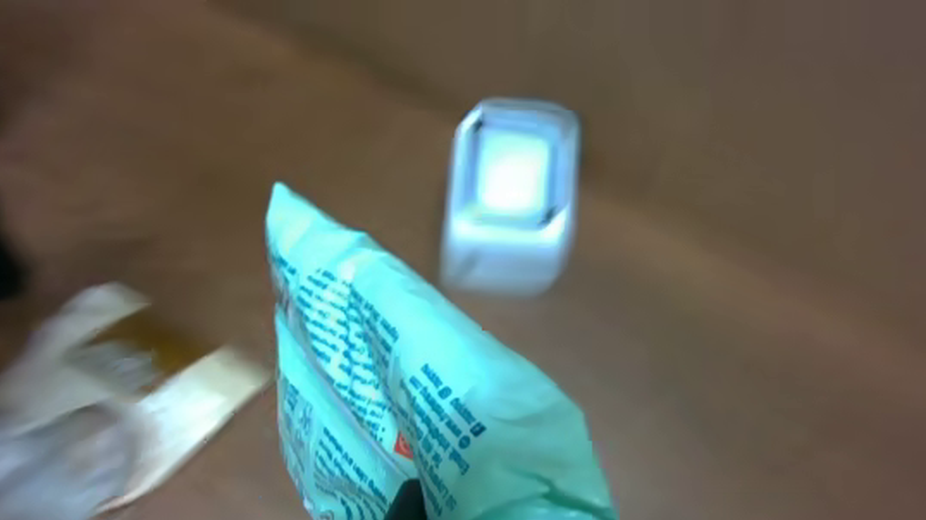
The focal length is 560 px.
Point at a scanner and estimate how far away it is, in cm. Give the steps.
Location: (515, 191)
Edges: (449, 191), (577, 200)
Size in the image = sqrt((577 - 449)^2 + (200 - 191)^2) = 128 px
Actual size ≈ 10.0 cm
Depth = focal length * actual size / size in the image = 560 * 10.0 / 128 = 43.8 cm
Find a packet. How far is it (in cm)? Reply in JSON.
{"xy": [432, 433], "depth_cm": 8.4}
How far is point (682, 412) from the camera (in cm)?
43.7
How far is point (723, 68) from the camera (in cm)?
37.9
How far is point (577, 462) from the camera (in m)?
0.080
